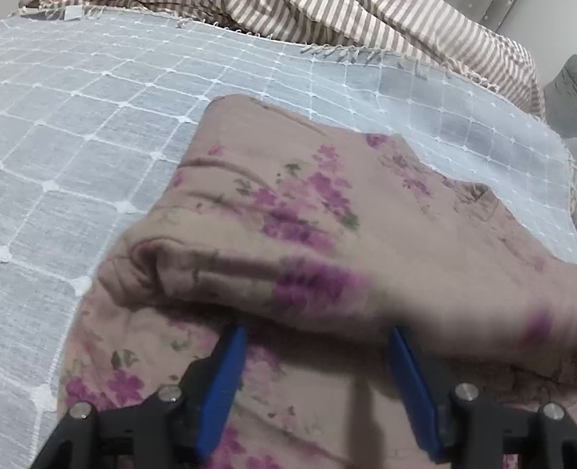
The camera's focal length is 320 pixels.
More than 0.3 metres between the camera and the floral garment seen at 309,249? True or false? false
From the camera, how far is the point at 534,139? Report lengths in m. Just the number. 0.607
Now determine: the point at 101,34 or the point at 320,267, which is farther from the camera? point at 101,34
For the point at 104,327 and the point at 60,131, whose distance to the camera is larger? point at 60,131
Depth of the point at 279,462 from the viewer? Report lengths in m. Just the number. 0.093
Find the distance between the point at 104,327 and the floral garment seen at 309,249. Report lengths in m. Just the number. 0.090
